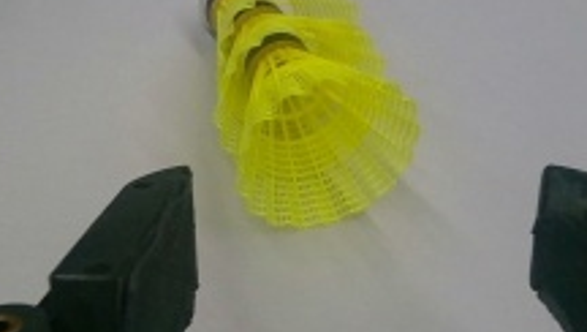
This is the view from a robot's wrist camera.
Input: ok so the spot at pixel (4, 17) and the spot at pixel (6, 151), which one is further away from the camera in this shot
Output: the spot at pixel (4, 17)
Input: Please compute the straight-line distance between the spot at pixel (4, 17) and the shuttlecocks at pixel (311, 110).
Output: roughly 6.1 inches
Input: What's the z-distance of the spot at pixel (4, 289) from the camera?
Output: roughly 7.2 inches
Input: At what distance from the camera does the shuttlecocks at pixel (311, 110) appear?
Output: roughly 8.6 inches
Input: What's the depth of the spot at pixel (569, 200) in this frame?
Output: roughly 3.5 inches
